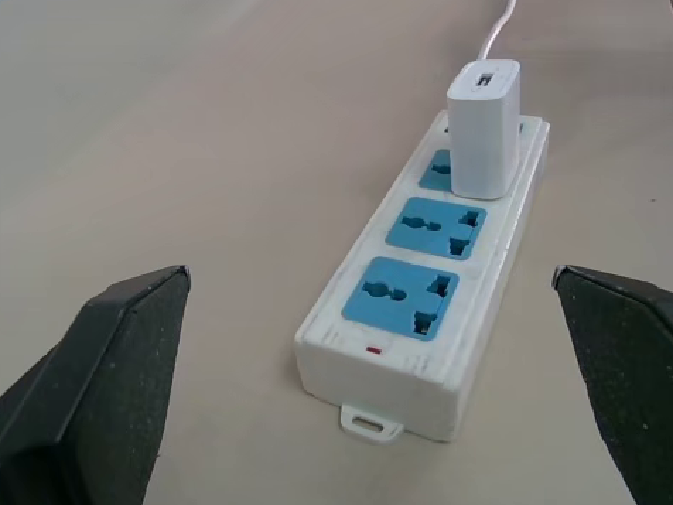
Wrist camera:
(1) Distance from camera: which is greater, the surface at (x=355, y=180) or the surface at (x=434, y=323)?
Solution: surface at (x=355, y=180)
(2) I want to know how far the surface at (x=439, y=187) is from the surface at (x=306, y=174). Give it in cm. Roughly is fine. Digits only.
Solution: 11
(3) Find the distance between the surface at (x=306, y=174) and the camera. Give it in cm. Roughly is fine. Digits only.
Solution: 34
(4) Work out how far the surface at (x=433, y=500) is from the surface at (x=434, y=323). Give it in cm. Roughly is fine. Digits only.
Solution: 6
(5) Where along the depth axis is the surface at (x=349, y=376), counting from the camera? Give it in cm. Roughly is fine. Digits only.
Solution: 20
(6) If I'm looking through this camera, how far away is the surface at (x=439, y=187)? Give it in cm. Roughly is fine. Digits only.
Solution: 25
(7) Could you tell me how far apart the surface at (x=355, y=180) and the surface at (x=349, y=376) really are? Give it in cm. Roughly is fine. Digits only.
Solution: 16
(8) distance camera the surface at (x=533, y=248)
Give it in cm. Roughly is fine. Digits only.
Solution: 28
